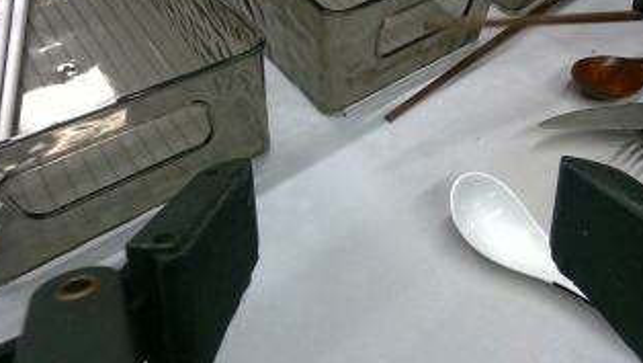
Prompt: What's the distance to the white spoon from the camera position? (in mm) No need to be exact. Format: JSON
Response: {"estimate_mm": 234}

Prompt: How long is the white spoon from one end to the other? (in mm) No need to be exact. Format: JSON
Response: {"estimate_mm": 69}

